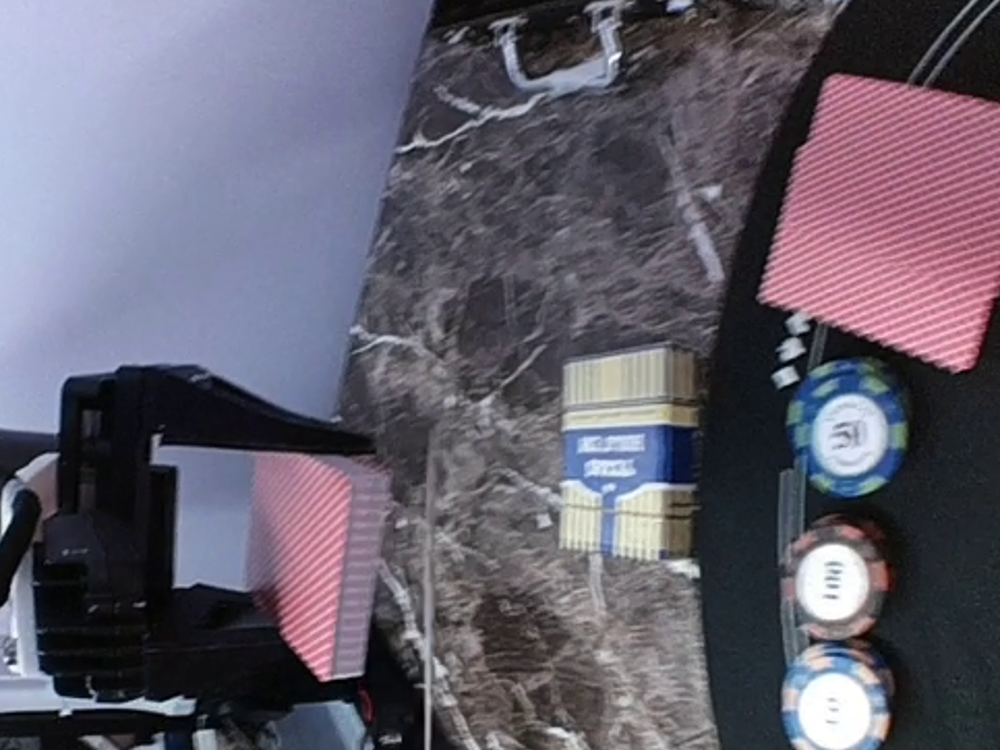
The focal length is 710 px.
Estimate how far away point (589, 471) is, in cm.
31.8
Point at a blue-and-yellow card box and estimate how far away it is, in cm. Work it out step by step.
Location: (630, 400)
Opposite edges: (627, 556), (631, 351)
Span in the image = sqrt((631 - 627)^2 + (556 - 351)^2) = 205 px
True span ≈ 8.8 cm
Depth = focal length * true span / span in the image = 710 * 8.8 / 205 = 30.5 cm
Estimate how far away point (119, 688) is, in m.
0.14
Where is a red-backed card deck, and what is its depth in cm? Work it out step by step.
Location: (315, 514)
Opposite edges: (305, 664), (324, 456)
Span in the image = sqrt((324 - 305)^2 + (664 - 456)^2) = 209 px
True span ≈ 6.7 cm
Depth = focal length * true span / span in the image = 710 * 6.7 / 209 = 22.8 cm
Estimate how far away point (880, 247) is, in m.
0.20
